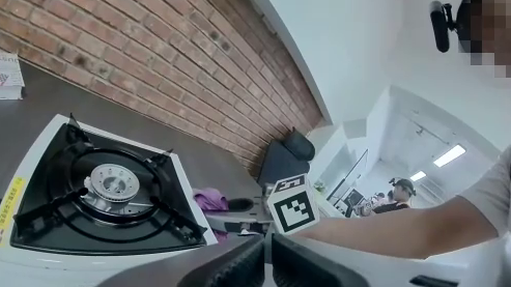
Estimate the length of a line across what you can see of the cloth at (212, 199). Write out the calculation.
Physical size ≈ 5.2 cm
Edge pixels: (196, 201), (226, 199)
Size in pixels = √((226 - 196)² + (201 - 199)²) = 30 px
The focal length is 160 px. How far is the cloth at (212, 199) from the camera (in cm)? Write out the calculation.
Depth = focal length × physical size / size in pixels = 160 × 5.2 / 30 = 27.7 cm
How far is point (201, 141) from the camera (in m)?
0.780
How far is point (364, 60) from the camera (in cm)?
104.8
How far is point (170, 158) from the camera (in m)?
0.307
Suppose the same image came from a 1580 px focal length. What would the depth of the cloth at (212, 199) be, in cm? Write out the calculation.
Depth = focal length × physical size / size in pixels = 1580 × 5.2 / 30 = 273.9 cm
